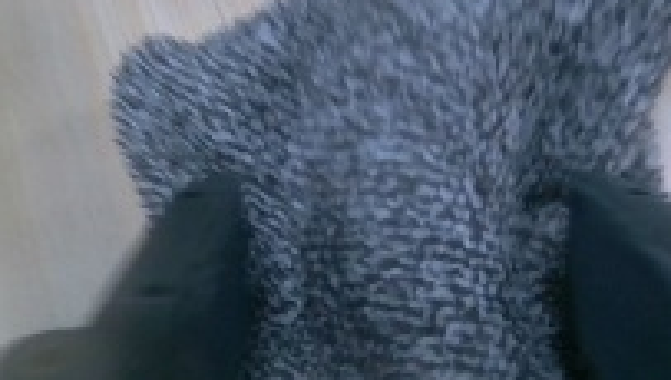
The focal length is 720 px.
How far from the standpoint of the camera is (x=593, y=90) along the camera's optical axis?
91mm

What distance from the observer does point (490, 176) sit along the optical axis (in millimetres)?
88

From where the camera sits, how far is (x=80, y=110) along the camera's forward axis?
16.5cm

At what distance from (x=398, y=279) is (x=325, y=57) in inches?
1.27

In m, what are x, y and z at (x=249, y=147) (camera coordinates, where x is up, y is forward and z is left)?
(0.006, 0.100, 0.012)

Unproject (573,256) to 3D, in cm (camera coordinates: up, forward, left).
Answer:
(-0.8, 8.8, -2.9)

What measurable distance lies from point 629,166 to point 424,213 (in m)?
0.029

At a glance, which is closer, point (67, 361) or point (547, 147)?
point (67, 361)

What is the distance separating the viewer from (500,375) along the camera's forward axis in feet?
0.271

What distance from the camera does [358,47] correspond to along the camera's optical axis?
0.315ft

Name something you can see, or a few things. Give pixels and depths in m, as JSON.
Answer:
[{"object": "cloth", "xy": [421, 249], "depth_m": 0.086}]

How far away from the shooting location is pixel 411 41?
92 mm

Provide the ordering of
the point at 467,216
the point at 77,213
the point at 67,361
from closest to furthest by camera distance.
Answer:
1. the point at 67,361
2. the point at 467,216
3. the point at 77,213

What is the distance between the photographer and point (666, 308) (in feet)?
0.227

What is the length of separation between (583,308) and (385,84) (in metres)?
0.037

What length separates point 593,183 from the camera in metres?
0.089

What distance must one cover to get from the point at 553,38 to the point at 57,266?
111 millimetres

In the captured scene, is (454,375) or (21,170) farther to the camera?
(21,170)
